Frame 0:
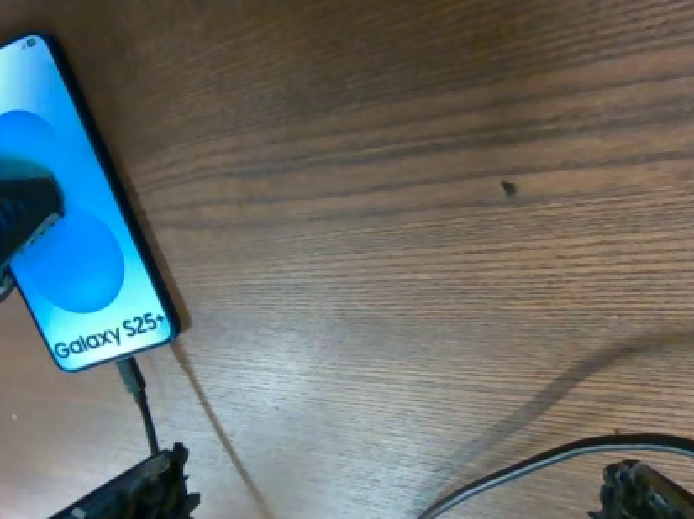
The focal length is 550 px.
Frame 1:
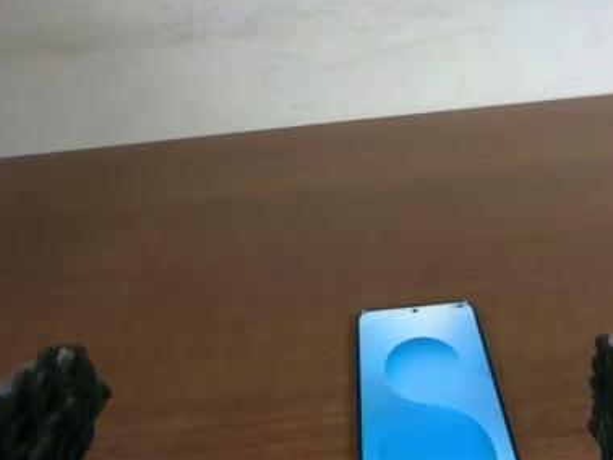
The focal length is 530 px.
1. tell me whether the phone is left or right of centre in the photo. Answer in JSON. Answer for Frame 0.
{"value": "left"}
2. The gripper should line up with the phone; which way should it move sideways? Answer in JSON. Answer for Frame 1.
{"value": "right"}
